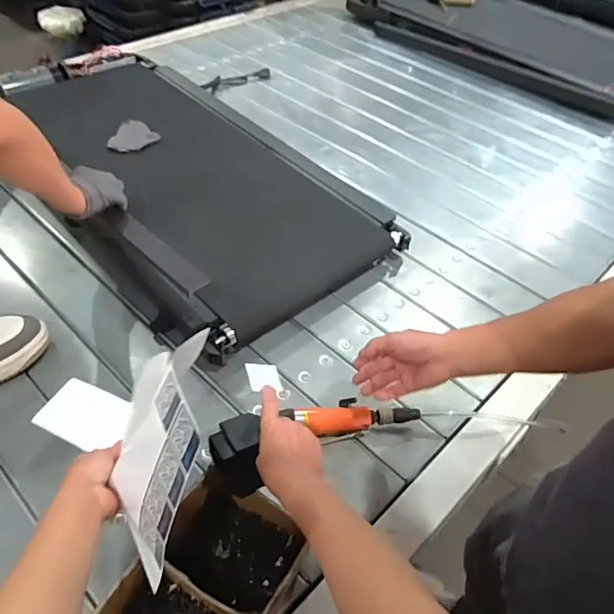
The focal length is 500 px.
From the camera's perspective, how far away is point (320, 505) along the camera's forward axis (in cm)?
43.0

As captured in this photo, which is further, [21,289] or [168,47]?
[168,47]

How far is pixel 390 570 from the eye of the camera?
13.94 inches

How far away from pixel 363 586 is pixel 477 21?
2111 millimetres

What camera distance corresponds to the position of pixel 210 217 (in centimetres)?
111.0

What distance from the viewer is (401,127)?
59.14 inches

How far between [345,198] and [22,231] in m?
0.686

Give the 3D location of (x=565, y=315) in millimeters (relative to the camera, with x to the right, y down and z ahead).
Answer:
(290, 12, 567)

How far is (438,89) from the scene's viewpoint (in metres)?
1.724

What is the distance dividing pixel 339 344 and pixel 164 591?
0.479 metres

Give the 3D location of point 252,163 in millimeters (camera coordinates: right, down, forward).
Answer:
(-125, -323, 1169)

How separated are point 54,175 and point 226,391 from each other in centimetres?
39.9

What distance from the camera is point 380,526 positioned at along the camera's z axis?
649 mm

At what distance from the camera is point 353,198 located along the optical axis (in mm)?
1102

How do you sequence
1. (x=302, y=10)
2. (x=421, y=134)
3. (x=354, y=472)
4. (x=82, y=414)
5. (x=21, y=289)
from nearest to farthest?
(x=82, y=414) → (x=354, y=472) → (x=21, y=289) → (x=421, y=134) → (x=302, y=10)

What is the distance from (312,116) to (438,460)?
113.9 centimetres

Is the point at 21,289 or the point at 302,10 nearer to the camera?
the point at 21,289

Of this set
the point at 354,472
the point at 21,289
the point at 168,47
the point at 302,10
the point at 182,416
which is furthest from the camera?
the point at 302,10

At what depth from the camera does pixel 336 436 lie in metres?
0.720

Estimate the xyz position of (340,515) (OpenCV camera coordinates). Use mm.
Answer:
(29, 183, 417)

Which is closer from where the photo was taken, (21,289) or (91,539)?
(91,539)

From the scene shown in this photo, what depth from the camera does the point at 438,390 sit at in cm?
79.2

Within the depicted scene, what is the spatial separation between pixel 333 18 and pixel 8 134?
183.7 centimetres
